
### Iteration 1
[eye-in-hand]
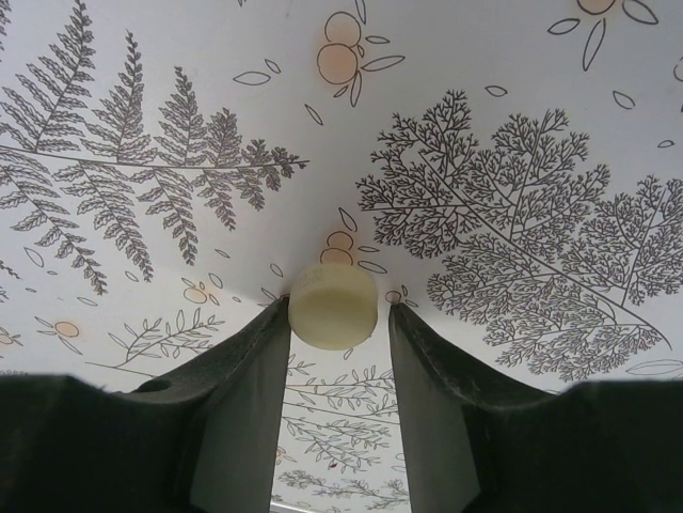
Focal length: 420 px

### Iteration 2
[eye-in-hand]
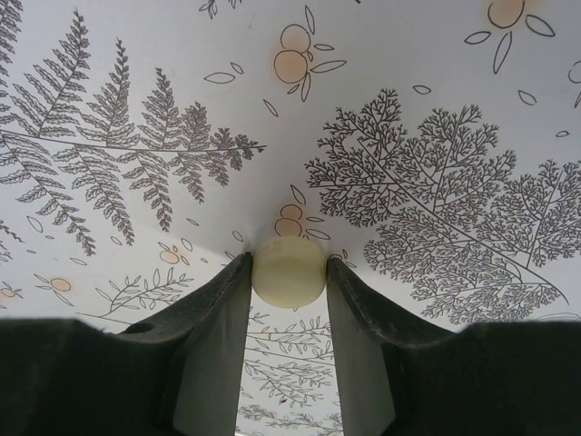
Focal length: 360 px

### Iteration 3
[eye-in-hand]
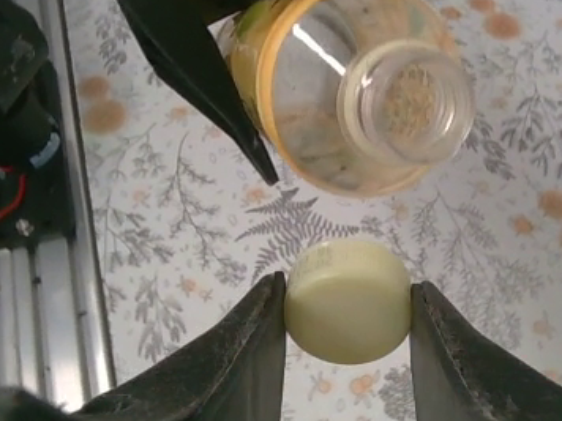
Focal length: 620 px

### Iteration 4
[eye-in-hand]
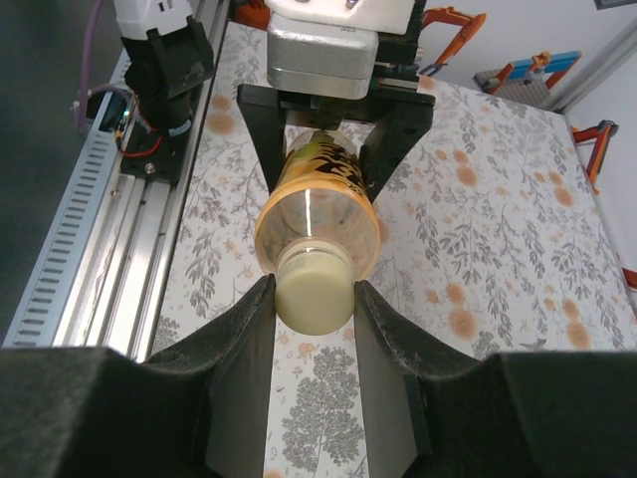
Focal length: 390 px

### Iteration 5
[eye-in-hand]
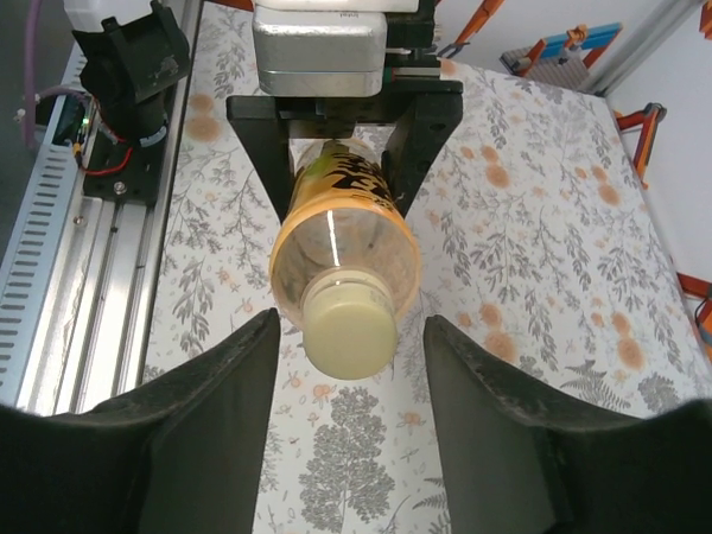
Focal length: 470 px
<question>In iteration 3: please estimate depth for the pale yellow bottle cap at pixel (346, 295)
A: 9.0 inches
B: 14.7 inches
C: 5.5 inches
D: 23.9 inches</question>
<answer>C</answer>
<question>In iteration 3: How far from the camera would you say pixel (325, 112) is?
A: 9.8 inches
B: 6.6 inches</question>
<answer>B</answer>
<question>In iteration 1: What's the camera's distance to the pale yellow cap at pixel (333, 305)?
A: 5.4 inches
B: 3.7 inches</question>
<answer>A</answer>
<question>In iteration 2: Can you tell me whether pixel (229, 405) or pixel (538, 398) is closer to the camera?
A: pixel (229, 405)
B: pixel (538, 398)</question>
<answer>B</answer>
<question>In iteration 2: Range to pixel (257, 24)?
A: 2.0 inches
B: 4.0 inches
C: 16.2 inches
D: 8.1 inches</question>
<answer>B</answer>
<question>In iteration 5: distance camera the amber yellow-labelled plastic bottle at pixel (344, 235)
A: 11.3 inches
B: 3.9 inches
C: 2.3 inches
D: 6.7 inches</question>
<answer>D</answer>
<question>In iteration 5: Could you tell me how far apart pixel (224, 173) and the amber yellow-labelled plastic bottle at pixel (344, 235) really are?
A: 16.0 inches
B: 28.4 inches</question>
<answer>A</answer>
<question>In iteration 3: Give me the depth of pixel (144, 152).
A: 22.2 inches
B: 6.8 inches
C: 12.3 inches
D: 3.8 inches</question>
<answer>A</answer>
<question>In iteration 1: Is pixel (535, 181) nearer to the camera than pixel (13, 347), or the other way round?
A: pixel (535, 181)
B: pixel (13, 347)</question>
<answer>A</answer>
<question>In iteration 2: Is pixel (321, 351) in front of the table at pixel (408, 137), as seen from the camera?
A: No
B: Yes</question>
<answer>A</answer>
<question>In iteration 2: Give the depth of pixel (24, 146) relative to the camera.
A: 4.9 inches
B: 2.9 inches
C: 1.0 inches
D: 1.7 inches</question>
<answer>A</answer>
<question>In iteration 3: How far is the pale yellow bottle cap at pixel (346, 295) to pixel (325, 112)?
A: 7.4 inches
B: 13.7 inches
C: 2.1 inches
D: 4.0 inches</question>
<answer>C</answer>
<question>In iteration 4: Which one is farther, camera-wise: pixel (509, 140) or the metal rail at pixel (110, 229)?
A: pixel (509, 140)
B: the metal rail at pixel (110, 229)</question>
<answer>A</answer>
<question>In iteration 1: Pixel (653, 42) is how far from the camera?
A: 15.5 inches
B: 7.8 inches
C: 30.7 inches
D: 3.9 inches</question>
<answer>D</answer>
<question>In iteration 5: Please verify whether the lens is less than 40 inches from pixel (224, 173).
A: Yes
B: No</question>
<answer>A</answer>
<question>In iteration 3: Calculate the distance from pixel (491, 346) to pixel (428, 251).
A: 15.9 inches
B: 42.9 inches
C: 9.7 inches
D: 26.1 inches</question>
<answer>A</answer>
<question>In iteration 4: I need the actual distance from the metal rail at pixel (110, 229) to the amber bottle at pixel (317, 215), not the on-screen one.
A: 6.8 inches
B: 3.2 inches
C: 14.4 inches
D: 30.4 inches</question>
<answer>C</answer>
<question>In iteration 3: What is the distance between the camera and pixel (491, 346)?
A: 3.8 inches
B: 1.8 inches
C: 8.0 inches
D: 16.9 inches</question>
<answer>A</answer>
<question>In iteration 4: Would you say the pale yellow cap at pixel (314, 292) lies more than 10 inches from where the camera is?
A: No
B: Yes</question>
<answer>A</answer>
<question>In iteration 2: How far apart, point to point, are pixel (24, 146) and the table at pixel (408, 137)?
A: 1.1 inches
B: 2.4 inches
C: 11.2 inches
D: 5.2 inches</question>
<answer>D</answer>
